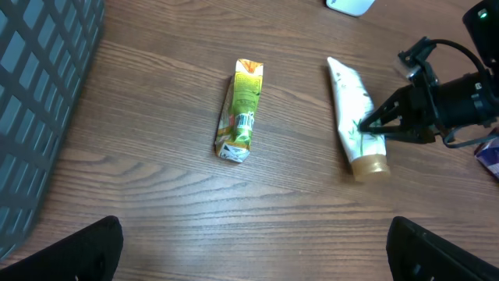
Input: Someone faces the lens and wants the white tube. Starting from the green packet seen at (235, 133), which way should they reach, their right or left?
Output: left
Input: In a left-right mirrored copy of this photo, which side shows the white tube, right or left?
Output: left
